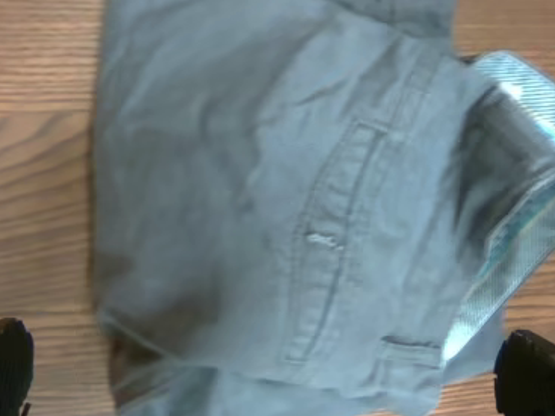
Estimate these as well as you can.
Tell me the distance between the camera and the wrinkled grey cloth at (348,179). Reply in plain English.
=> Looks like 9.9 inches.
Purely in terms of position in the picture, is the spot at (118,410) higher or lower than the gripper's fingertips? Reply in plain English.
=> The spot at (118,410) is lower in the picture.
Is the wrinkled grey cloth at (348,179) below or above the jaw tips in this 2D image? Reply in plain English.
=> In the 2D image, the wrinkled grey cloth at (348,179) is above the jaw tips.
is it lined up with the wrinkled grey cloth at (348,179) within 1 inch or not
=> No
